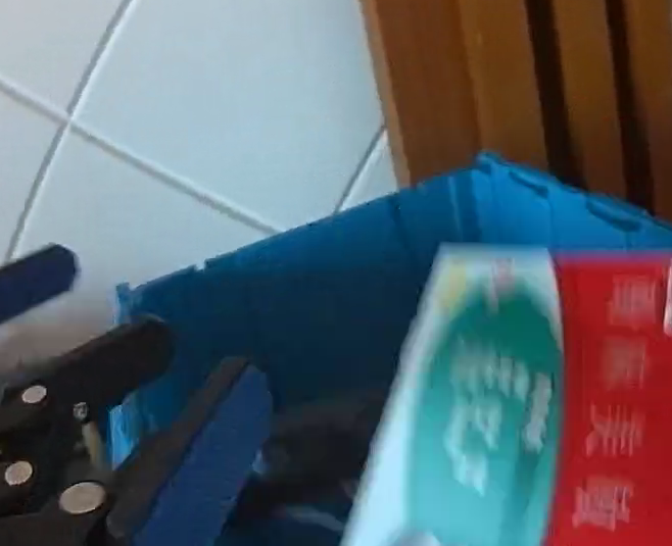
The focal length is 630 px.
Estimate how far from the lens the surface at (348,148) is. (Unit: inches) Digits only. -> 36.3
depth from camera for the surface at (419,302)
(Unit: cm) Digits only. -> 66.2
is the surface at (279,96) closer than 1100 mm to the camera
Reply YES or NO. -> YES
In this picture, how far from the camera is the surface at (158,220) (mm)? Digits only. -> 874
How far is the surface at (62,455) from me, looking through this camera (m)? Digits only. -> 0.136
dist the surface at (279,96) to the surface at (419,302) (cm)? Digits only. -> 38.2
